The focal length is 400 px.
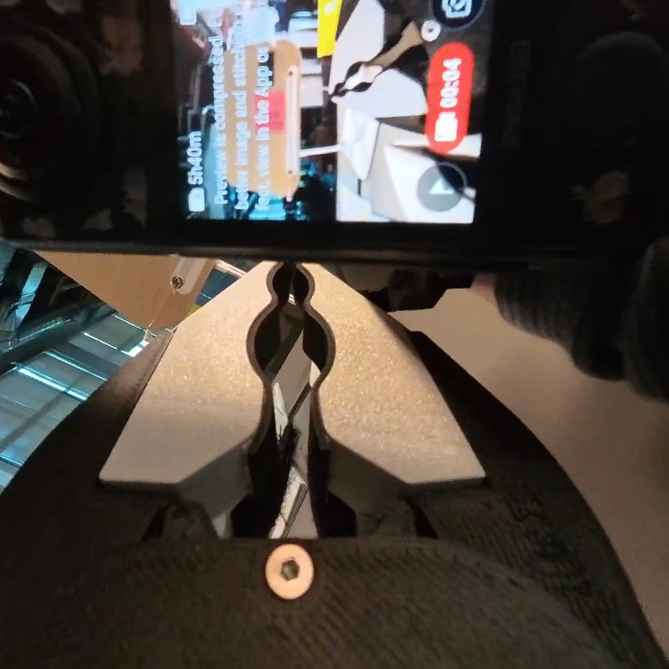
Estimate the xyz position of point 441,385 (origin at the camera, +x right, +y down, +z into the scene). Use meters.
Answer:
(0.021, 0.010, 0.086)

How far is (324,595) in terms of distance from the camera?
52 millimetres

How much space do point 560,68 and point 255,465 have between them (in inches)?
2.85

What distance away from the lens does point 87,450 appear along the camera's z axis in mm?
67

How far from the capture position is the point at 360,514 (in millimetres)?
80

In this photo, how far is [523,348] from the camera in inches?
7.08

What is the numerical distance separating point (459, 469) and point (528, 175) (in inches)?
1.84

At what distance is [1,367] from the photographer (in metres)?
4.425

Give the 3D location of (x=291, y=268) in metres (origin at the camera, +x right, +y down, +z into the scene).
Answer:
(-0.014, -0.021, 0.123)

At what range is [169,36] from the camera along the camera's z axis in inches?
1.97

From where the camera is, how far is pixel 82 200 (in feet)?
0.188

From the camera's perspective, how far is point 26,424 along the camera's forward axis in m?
4.208

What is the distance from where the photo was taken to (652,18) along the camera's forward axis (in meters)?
0.045

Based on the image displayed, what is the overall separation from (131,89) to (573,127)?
0.059 meters

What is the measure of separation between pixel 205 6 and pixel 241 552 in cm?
7.3

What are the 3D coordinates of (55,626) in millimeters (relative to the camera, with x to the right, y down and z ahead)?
(-32, 33, 45)
